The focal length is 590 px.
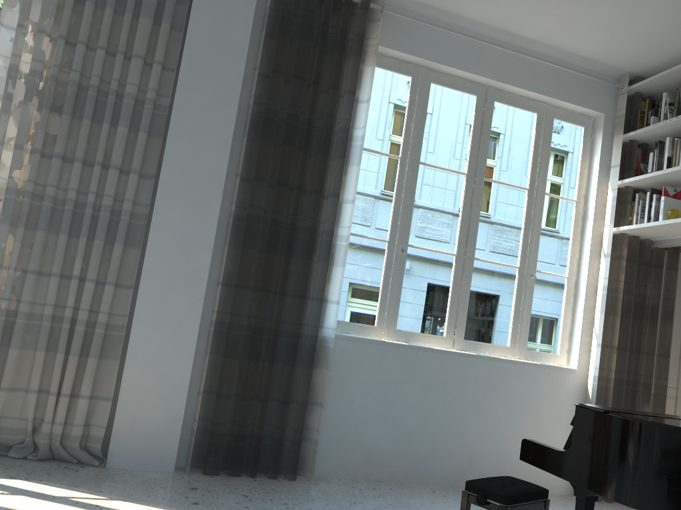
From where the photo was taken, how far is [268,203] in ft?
12.3

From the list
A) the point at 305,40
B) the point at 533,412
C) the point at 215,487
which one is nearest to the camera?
the point at 215,487

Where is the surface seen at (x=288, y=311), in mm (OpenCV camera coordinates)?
(-328, 315, 3756)

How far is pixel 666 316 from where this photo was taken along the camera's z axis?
4525 millimetres

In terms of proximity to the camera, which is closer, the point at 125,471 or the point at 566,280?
the point at 125,471

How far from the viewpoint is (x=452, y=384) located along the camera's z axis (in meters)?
4.10

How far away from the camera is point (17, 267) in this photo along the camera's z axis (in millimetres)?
3273

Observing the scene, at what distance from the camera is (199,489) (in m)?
3.17

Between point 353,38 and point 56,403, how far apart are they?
2913 millimetres

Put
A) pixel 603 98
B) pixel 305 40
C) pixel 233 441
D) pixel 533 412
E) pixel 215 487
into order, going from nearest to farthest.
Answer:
pixel 215 487 < pixel 233 441 < pixel 305 40 < pixel 533 412 < pixel 603 98

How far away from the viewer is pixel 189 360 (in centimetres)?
346

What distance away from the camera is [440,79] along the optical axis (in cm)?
431

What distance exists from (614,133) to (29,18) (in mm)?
4102

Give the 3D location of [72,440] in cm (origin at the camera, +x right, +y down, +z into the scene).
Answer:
(-147, 98, 323)

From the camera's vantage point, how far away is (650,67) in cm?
442

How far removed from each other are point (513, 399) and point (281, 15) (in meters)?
3.06

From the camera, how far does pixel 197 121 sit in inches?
140

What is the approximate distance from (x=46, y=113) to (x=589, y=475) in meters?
3.25

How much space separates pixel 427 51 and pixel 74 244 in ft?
8.78

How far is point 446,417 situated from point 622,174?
2.33 metres

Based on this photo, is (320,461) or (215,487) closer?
(215,487)

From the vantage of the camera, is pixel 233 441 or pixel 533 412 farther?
pixel 533 412

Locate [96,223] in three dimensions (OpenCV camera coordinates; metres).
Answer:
(-1.41, -0.23, 3.40)
